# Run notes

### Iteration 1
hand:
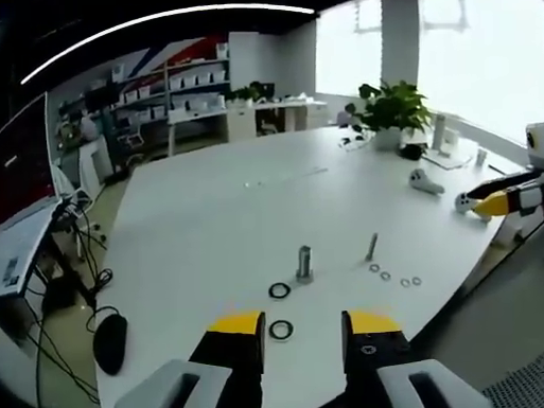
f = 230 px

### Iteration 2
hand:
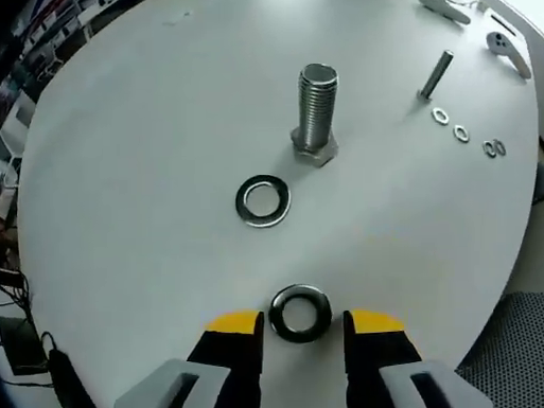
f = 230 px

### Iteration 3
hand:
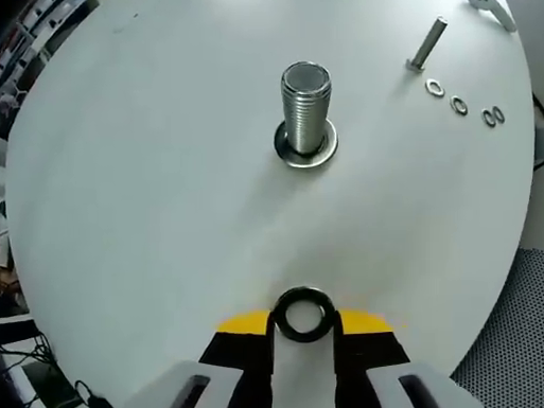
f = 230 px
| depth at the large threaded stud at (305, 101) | 7.7 centimetres |
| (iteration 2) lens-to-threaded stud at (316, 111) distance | 10.8 centimetres |
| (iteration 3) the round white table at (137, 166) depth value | 15.6 centimetres |
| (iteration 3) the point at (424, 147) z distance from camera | 12.9 centimetres |
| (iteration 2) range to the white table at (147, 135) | 18.4 centimetres |
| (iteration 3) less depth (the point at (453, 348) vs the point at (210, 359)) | The point at (210, 359) |
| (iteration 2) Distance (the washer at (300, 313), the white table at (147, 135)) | 19.8 centimetres |
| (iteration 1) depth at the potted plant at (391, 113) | 86.9 centimetres |
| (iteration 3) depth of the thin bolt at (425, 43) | 10.9 centimetres |
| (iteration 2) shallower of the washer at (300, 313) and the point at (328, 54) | The washer at (300, 313) |
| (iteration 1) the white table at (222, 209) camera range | 59.3 centimetres |
